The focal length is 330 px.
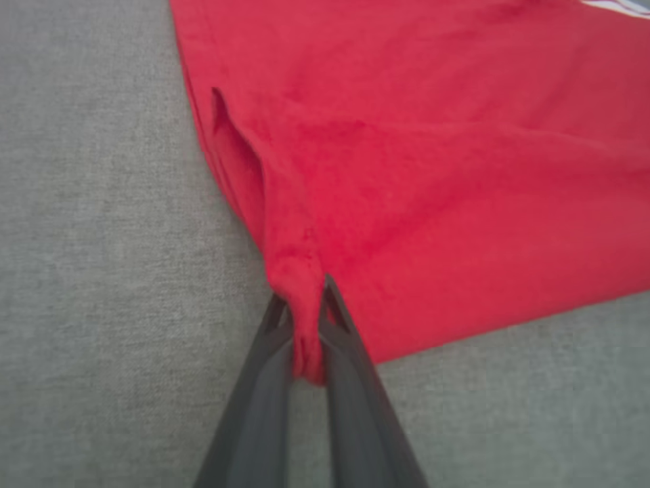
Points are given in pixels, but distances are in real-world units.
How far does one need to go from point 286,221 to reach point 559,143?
0.431ft

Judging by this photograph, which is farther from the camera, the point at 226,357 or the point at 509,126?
the point at 509,126

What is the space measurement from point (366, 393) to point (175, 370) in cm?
6.7

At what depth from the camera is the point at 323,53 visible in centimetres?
16.4

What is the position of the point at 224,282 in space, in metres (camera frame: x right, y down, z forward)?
(-0.035, 0.013, 0.113)

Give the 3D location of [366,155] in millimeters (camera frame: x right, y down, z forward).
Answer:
(17, -35, 133)

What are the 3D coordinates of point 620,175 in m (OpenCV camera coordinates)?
(0.140, -0.032, 0.158)

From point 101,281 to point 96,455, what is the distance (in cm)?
5.2

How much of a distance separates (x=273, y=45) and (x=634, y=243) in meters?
0.19

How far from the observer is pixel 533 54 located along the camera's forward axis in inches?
7.67

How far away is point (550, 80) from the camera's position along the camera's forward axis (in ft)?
0.61

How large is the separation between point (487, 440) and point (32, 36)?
0.26m

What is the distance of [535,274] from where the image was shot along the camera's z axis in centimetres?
13.2

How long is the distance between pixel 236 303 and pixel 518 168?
0.13 metres

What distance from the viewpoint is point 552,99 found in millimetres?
180

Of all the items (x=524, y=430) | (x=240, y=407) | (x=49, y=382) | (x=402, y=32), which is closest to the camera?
(x=240, y=407)

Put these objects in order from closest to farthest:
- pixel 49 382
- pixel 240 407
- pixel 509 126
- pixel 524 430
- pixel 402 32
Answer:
pixel 240 407 < pixel 49 382 < pixel 524 430 < pixel 509 126 < pixel 402 32

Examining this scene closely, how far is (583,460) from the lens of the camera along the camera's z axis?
11.7 cm

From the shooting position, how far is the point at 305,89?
15.2cm

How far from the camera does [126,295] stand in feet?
0.34

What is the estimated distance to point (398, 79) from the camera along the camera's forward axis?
0.16 m

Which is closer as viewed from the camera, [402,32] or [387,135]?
[387,135]

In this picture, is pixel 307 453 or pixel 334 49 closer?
pixel 307 453
